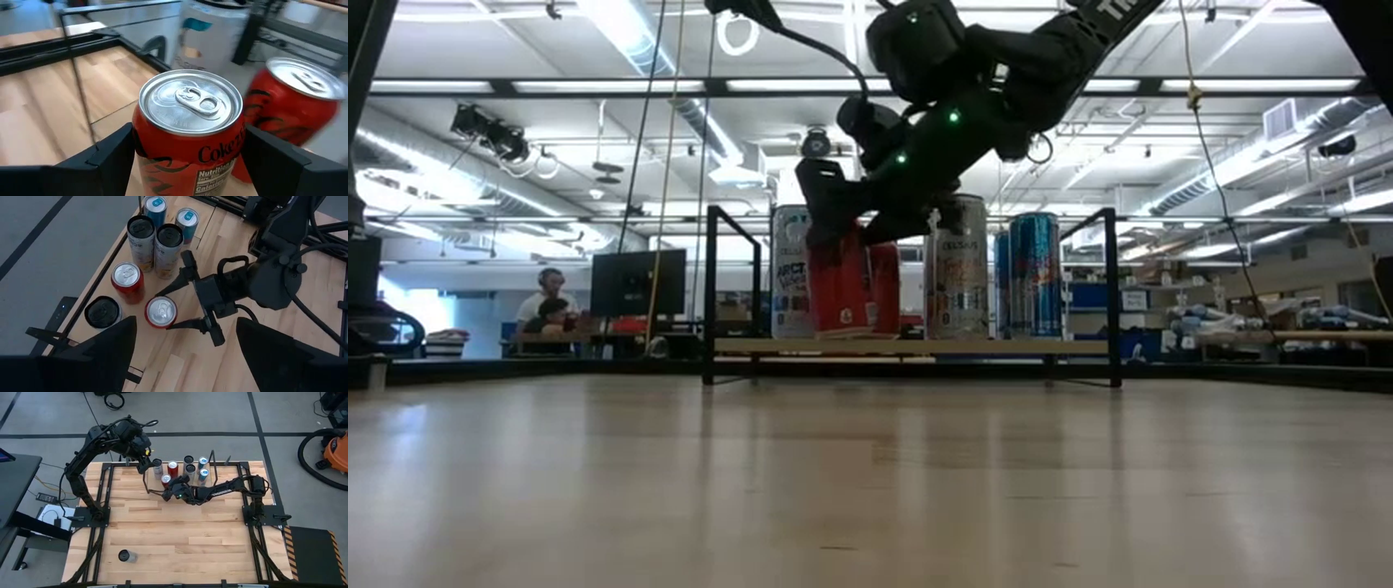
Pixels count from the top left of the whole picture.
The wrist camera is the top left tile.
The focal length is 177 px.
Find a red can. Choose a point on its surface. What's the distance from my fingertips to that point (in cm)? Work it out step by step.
Where the fingertips would meet: at (189, 129), depth ~ 10.9 cm
Red can: at (189, 135), depth ~ 8.0 cm
Forward = object depth - fingertip depth = 8.0 - 10.9 = -2.9 cm
Right of the fingertips ~ -0.3 cm
Down from the fingertips ~ -0.2 cm
Total distance = sqrt(forward**2 + right**2 + down**2) = sqrt((-2.9)**2 + (-0.3)**2 + (-0.2)**2) = 2.9 cm
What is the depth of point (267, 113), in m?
0.14
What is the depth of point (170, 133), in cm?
8.1
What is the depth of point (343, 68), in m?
2.13
